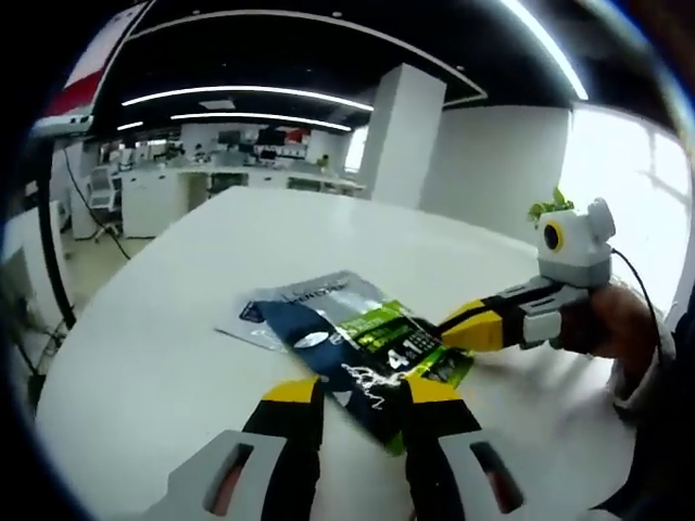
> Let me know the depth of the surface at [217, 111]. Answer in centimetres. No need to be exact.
It's roughly 364cm from the lens.
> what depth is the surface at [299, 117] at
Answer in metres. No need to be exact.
Estimated at 4.43m.
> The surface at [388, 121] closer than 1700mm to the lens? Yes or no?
no
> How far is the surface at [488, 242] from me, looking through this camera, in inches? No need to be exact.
About 31in.
